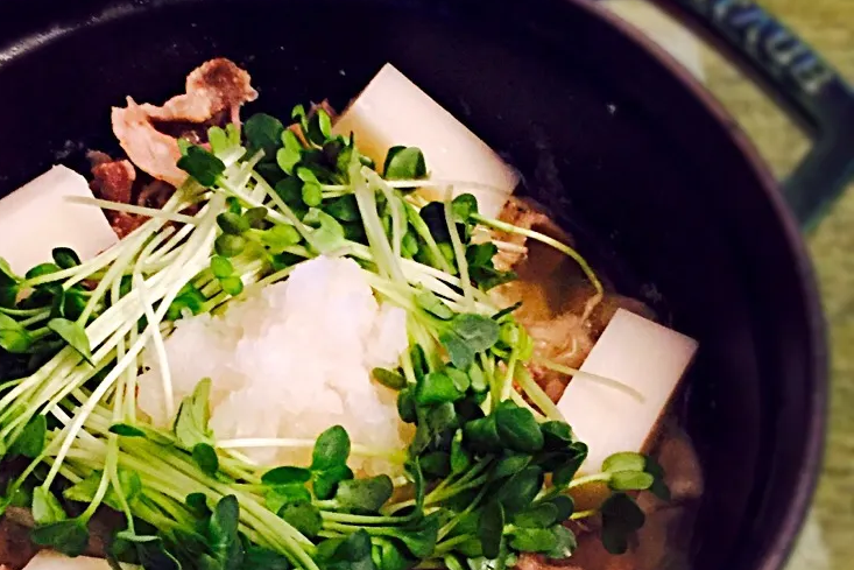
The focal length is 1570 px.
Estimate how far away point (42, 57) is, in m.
0.348
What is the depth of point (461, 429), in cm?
31.7
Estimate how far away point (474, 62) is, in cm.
35.8
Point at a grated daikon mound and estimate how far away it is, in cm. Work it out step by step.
Position in the image: (293, 366)
Edges: (141, 378), (400, 359)
Size in pixels = √((400 - 141)² + (378 - 359)²) = 260 px
True size ≈ 5.4 cm
Depth = focal length · true size / size in pixels = 1570 · 5.4 / 260 = 32.6 cm
